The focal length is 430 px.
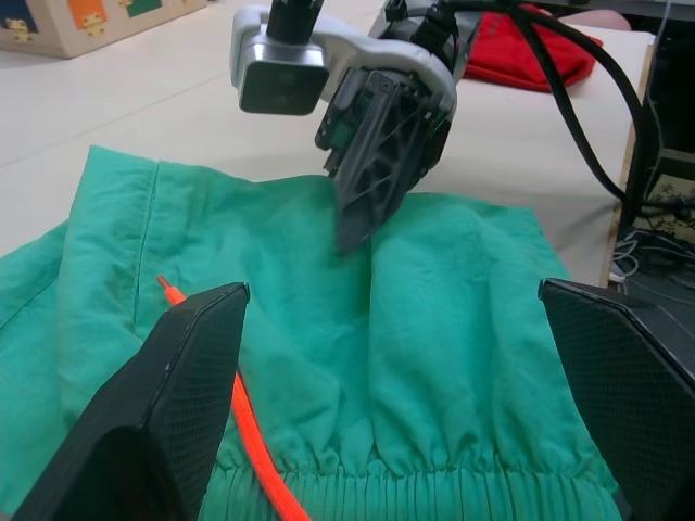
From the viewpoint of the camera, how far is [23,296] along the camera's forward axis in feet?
0.601

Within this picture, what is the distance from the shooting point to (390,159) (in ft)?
0.654

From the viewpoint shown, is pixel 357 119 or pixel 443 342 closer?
pixel 443 342

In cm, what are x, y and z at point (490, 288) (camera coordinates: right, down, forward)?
(6.0, 1.2, 17.7)

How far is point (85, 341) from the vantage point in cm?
15.5

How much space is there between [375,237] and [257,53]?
0.101 m

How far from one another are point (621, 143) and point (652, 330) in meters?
0.343

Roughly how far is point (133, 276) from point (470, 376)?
0.147m

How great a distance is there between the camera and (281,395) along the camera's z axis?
144 mm

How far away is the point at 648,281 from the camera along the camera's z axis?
39.10 inches

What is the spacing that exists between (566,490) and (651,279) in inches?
43.13

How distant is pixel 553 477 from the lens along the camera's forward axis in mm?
125

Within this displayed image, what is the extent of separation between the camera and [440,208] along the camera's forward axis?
21.5 centimetres

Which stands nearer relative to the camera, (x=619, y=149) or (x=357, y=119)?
(x=357, y=119)

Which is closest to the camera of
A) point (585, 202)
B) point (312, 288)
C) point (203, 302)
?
point (203, 302)

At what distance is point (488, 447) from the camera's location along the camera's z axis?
13.4 cm

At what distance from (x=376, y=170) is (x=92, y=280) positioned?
0.130 m

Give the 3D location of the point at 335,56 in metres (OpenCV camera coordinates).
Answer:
(-0.005, -0.098, 0.206)

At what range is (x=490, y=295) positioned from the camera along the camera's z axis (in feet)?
0.569

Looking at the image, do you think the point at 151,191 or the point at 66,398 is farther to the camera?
the point at 151,191

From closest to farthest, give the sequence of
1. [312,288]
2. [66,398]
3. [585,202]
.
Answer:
1. [66,398]
2. [312,288]
3. [585,202]

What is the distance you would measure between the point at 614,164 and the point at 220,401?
13.42 inches

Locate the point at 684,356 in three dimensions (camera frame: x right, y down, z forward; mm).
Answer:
(49, 14, 60)
